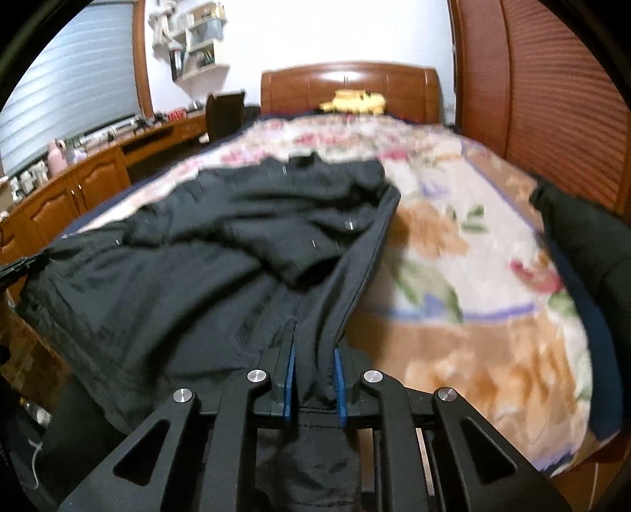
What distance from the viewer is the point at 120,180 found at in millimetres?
1031

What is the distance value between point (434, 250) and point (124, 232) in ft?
1.587

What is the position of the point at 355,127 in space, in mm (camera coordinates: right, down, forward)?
(241, -841, 1274)

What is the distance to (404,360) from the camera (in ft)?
0.586

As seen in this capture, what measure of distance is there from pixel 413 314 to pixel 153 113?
227.1 centimetres

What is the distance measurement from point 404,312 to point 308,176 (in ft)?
1.032

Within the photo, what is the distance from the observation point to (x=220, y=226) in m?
0.318

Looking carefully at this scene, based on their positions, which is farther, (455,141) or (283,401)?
(455,141)

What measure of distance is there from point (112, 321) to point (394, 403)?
27.4cm

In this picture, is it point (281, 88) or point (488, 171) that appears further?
point (281, 88)

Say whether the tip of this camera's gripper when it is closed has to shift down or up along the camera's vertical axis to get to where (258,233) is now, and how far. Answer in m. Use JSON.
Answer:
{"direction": "up", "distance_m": 0.081}

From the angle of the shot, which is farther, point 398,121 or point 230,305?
point 398,121

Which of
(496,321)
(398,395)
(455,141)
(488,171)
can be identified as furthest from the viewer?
(455,141)

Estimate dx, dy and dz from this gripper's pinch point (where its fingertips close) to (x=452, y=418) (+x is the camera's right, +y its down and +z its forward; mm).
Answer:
(41, 8, -71)

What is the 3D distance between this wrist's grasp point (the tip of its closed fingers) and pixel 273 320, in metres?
0.098

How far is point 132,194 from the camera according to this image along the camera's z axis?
71.3 centimetres

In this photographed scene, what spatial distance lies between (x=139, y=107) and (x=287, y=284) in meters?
2.223

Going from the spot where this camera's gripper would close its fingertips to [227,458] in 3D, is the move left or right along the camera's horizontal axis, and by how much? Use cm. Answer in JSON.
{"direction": "left", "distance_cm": 2.2}

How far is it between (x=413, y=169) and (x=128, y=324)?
0.677m

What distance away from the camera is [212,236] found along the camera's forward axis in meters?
0.317

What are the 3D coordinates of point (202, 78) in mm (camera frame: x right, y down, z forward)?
(-1046, -1811, 1649)

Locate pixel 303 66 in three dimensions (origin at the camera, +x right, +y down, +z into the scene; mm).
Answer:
(-88, -1611, 1482)

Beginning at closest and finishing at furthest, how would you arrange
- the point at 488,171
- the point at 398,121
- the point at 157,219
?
1. the point at 157,219
2. the point at 488,171
3. the point at 398,121

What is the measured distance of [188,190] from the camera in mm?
493

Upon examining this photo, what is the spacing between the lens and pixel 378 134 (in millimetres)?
1077

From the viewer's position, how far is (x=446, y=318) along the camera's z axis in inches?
8.09

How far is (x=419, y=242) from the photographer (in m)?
0.312
